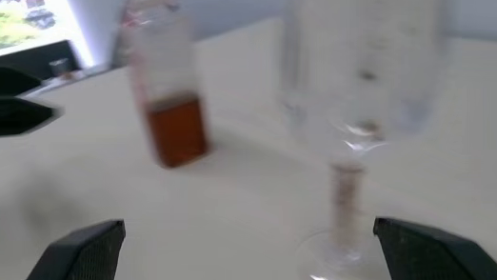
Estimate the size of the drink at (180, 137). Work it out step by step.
Actual span ≈ 6.4 cm
Opposite edges: (170, 97), (186, 162)
Span in pixels = √((186 - 170)² + (162 - 97)²) = 67 px
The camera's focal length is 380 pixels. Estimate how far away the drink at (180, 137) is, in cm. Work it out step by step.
Depth = focal length × actual span / span in pixels = 380 × 6.4 / 67 = 36.3 cm
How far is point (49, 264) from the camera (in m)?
0.070
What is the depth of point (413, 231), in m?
0.084
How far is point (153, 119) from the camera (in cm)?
34.9
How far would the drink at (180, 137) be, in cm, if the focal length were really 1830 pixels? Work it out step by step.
Depth = focal length × actual span / span in pixels = 1830 × 6.4 / 67 = 174.8 cm
